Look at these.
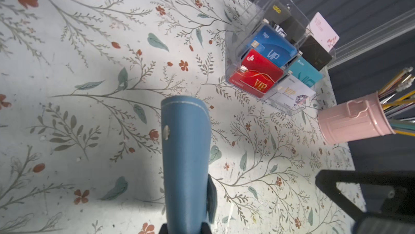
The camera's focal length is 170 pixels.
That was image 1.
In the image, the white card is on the right.
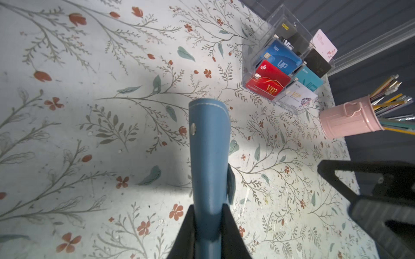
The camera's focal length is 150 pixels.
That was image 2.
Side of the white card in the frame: right.
